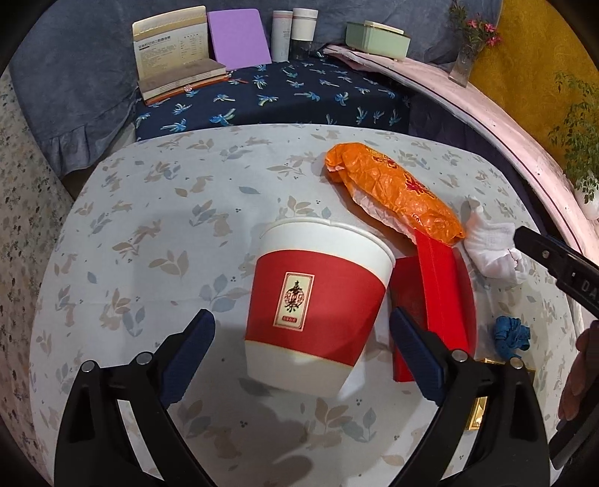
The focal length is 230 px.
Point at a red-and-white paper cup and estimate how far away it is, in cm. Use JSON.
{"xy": [321, 280], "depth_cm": 10.7}
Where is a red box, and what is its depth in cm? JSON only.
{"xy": [429, 283], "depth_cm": 10.8}
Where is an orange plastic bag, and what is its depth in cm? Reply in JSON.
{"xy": [379, 185], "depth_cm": 16.9}
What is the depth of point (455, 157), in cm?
27.4
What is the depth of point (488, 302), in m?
0.149
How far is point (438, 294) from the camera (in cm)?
10.6
